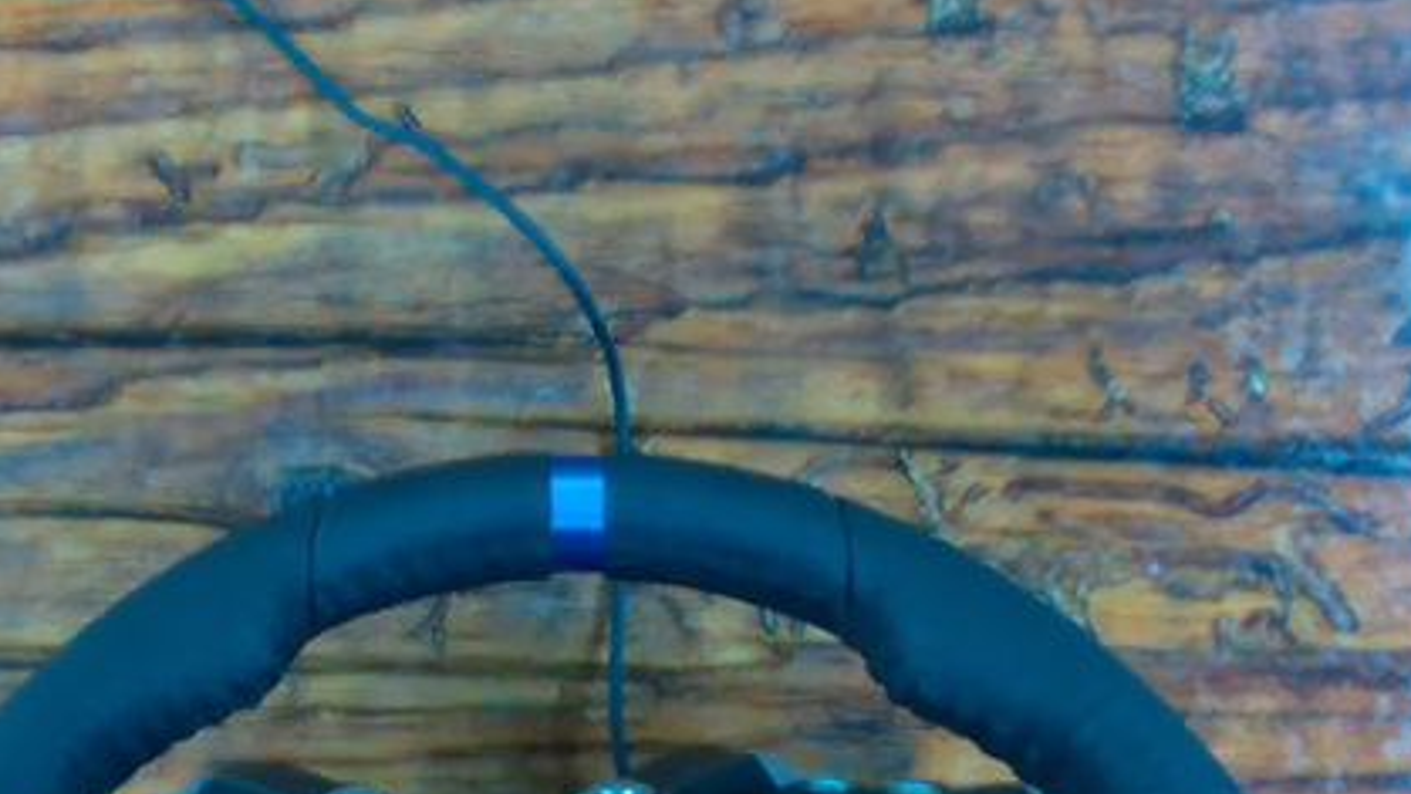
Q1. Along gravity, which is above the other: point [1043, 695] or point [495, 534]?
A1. point [1043, 695]

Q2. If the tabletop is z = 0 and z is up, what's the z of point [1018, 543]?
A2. about 0 millimetres

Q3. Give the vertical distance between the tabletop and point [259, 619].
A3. about 104 millimetres

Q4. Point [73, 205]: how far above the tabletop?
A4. about 0 millimetres

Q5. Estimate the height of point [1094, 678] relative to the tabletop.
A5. about 132 millimetres

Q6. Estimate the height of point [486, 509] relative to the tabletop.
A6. about 88 millimetres

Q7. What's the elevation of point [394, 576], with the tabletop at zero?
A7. about 90 millimetres

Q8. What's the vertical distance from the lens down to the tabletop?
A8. about 450 millimetres

